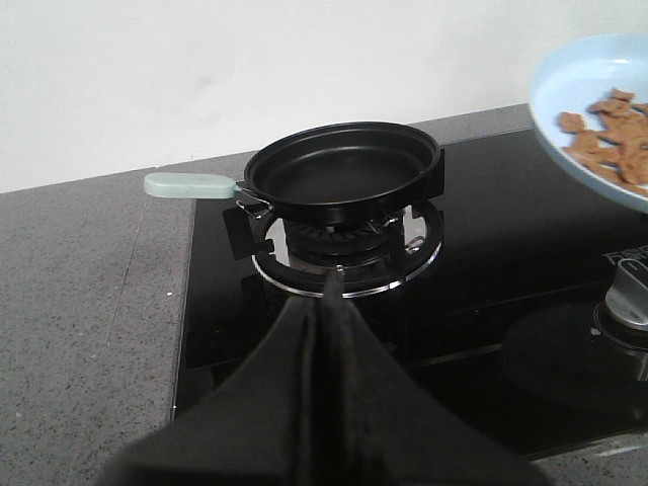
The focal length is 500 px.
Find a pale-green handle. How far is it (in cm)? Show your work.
Position in the image: (160, 184)
Edge pixels: (144, 184), (236, 187)
Apparent span = sqrt((236 - 144)^2 + (187 - 184)^2) = 92 px
Actual span ≈ 6.3 cm
Distance = focal length * actual span / apparent span = 500 * 6.3 / 92 = 34.2 cm
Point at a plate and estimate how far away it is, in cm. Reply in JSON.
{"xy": [579, 75], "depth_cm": 38.1}
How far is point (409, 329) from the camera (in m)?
0.360
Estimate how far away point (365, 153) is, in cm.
47.9
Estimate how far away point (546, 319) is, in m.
0.352
